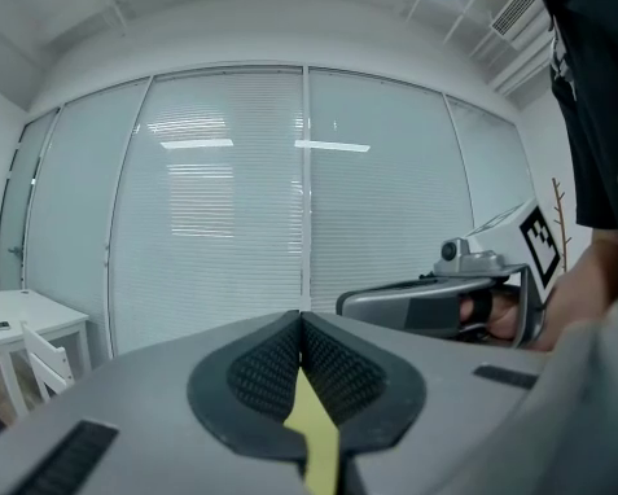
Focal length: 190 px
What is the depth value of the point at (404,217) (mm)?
1015mm
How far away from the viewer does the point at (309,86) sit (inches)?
38.1in
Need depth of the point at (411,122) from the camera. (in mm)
1044mm
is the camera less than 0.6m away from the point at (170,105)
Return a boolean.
False
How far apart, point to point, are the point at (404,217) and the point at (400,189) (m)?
0.156m
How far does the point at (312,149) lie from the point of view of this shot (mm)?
963mm
